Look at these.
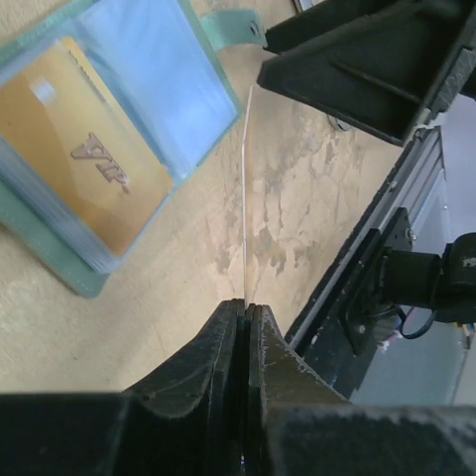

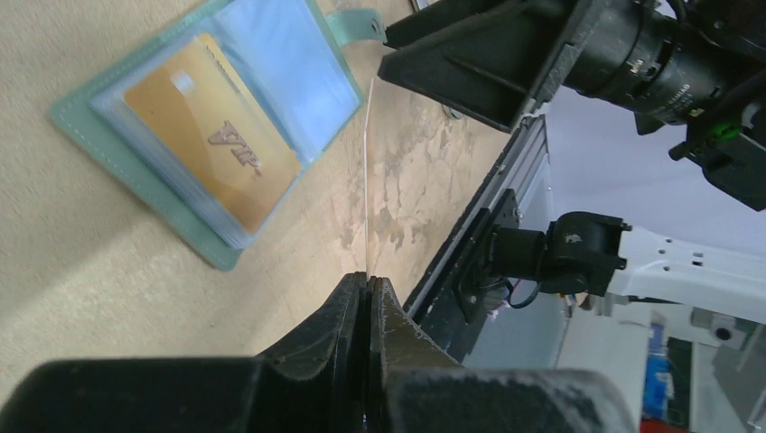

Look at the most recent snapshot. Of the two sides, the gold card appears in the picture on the left.
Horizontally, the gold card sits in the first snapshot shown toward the left.
